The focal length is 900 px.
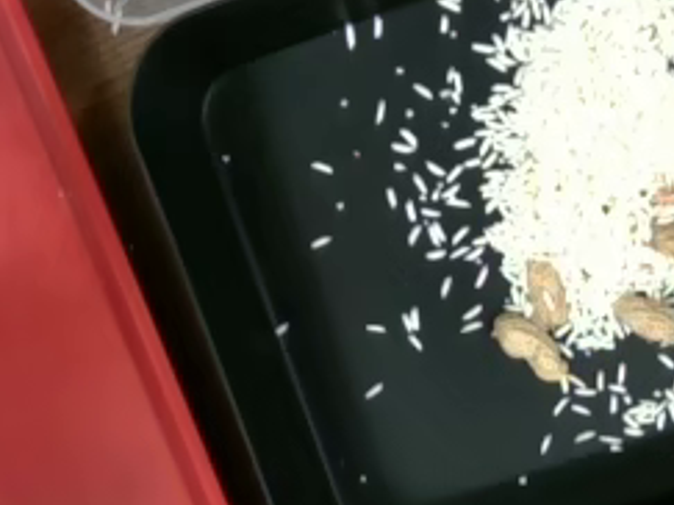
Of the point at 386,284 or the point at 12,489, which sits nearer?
the point at 386,284

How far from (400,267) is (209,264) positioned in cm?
5.8

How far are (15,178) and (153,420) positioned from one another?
8.6cm

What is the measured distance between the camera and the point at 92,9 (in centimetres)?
26.9

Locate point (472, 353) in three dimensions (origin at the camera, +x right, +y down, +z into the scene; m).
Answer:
(0.042, 0.032, 0.275)

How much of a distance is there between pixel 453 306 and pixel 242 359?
0.066 metres

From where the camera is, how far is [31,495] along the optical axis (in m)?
0.295

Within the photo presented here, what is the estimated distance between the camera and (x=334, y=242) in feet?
0.907

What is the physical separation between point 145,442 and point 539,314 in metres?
0.131

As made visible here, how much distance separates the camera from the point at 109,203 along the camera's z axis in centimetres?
28.3

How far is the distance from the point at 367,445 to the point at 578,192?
10.1cm

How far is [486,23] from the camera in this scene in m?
0.265

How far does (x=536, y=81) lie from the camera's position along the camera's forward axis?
0.864ft

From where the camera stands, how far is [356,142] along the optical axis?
273 mm

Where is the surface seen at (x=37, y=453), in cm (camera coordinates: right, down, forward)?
(-9.7, 6.6, 29.3)

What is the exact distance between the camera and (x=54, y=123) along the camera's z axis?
0.270 meters

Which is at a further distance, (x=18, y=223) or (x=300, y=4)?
(x=18, y=223)

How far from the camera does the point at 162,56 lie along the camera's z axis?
24.4 centimetres

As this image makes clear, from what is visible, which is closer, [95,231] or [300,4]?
[300,4]

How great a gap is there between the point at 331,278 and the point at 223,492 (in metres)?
0.074

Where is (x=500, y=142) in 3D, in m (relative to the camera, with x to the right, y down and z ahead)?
(0.048, -0.032, 0.267)
